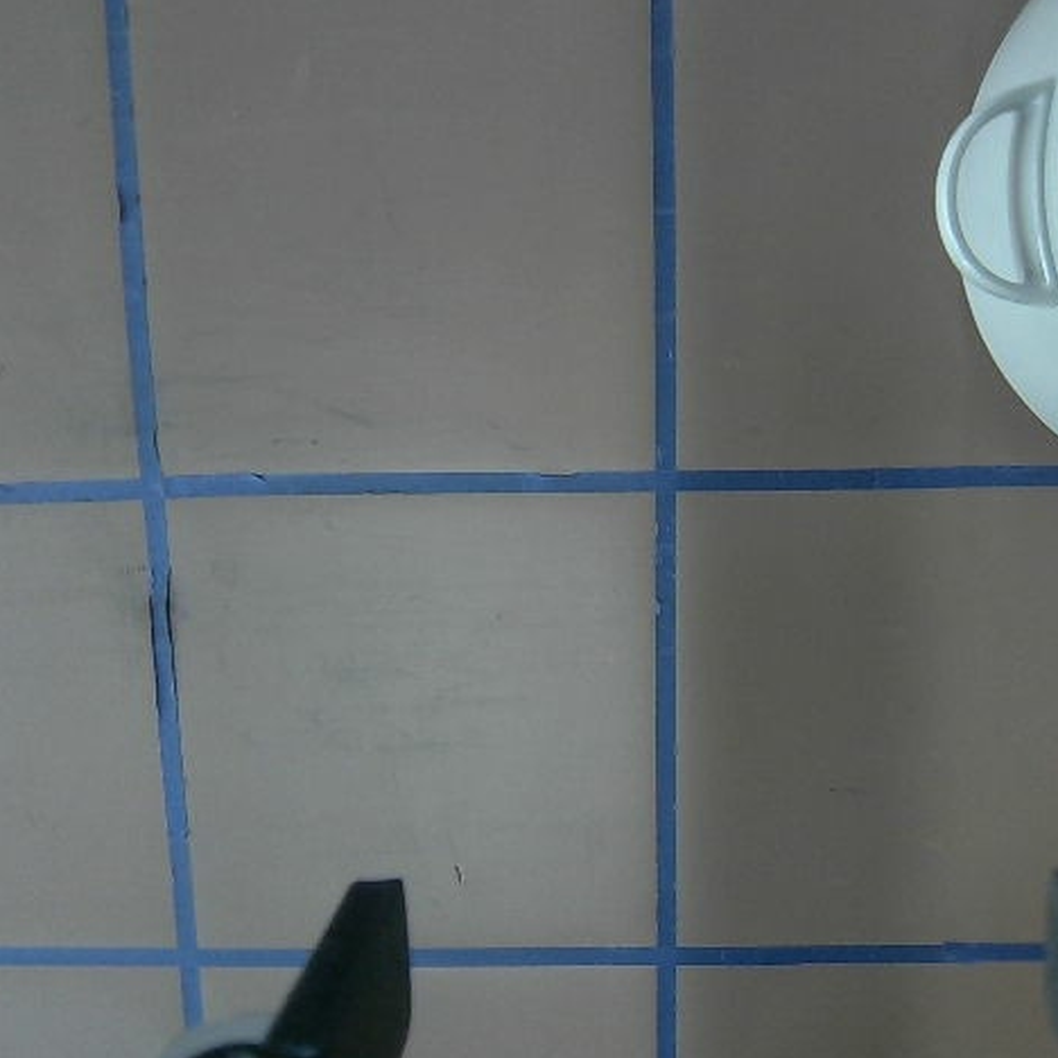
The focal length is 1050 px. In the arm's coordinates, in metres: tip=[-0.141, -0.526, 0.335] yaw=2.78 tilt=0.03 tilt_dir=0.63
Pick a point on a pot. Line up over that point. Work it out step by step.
Pot: pixel (1038, 317)
Where the gripper would land: (677, 550)
Error right in the image ≈ 0.129 m
Error up in the image ≈ 0.100 m
Image right, in the arm's axes = (cos(yaw), sin(yaw)) = (cos(2.78), sin(2.78)) = (-0.935, 0.354)
Image up, in the arm's axes = (-sin(yaw), cos(yaw)) = (-0.354, -0.935)
Move = error right · image right + error up · image up = 0.129 · (-0.935, 0.354) + 0.100 · (-0.354, -0.935) = (-0.156, -0.048) m
Goal = tip + move = (-0.141, -0.526) + (-0.156, -0.048) = (-0.297, -0.574) m
Distance to move = √((-0.156)² + (-0.048)²) = 0.163 m
Lined up before the move (within 0.02 m)? 0.163 ≥ 0.02, so no
